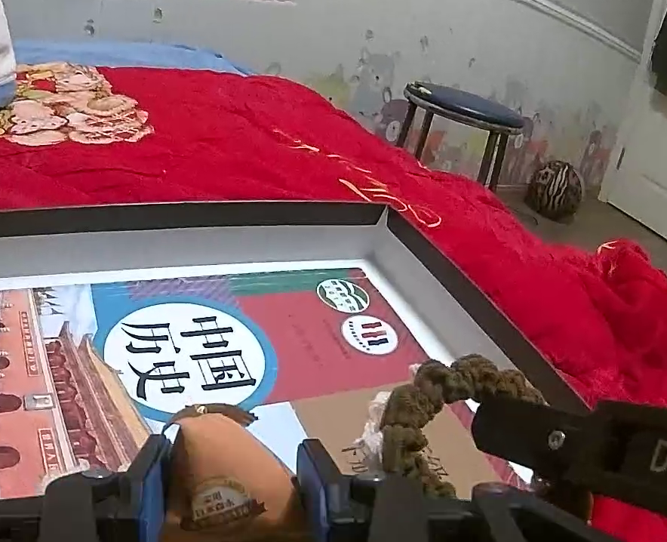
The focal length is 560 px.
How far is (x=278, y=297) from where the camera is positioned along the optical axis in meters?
0.299

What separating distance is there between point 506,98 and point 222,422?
6.733ft

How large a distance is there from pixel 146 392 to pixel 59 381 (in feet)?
0.124

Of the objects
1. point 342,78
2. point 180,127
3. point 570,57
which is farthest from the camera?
point 570,57

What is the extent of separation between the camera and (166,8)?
110.3 centimetres

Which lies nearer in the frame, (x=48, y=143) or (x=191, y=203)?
(x=191, y=203)

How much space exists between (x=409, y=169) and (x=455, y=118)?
71.8 cm

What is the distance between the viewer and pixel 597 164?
104.13 inches

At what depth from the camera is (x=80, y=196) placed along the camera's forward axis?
0.358 meters

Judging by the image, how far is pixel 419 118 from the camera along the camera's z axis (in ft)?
4.997

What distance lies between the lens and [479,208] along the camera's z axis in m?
0.535

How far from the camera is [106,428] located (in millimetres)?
199

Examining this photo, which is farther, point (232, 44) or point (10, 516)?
point (232, 44)

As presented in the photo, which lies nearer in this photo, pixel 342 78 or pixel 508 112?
pixel 508 112

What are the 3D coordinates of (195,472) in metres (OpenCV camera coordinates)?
(-0.031, 0.047, 0.122)

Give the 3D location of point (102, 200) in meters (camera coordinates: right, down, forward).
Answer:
(-0.156, -0.050, 0.360)

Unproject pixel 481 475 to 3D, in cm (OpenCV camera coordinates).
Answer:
(6.6, 8.6, 22.6)

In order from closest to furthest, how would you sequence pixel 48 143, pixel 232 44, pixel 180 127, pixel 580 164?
pixel 48 143 < pixel 180 127 < pixel 232 44 < pixel 580 164

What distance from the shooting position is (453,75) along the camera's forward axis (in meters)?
1.725

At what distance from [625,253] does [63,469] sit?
1.399 ft

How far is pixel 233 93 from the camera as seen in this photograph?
2.199 ft

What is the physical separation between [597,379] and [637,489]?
0.826 feet
